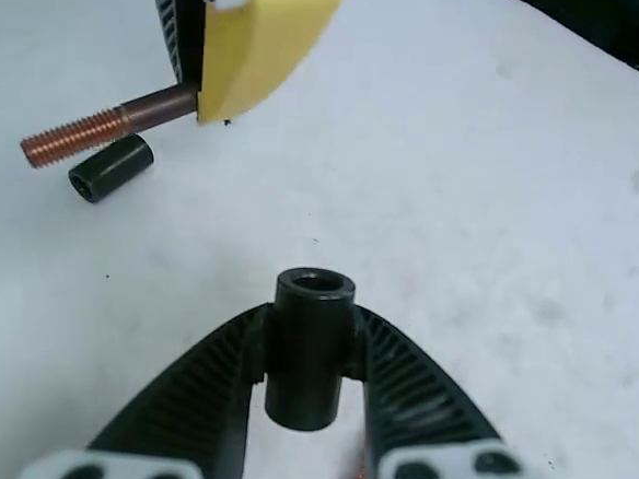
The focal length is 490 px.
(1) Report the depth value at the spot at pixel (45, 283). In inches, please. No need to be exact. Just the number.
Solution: 8
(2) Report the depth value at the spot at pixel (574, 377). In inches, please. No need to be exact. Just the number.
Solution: 9
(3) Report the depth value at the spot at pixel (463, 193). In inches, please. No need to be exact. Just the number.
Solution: 11
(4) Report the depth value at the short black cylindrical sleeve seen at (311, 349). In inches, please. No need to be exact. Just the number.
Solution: 5
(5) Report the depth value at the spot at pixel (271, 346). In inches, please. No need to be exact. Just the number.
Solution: 5
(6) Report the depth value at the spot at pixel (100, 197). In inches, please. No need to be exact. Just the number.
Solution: 9
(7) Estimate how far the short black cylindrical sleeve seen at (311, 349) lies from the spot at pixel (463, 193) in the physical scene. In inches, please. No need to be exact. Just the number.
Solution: 7
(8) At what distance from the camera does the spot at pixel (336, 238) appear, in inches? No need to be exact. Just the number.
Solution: 10
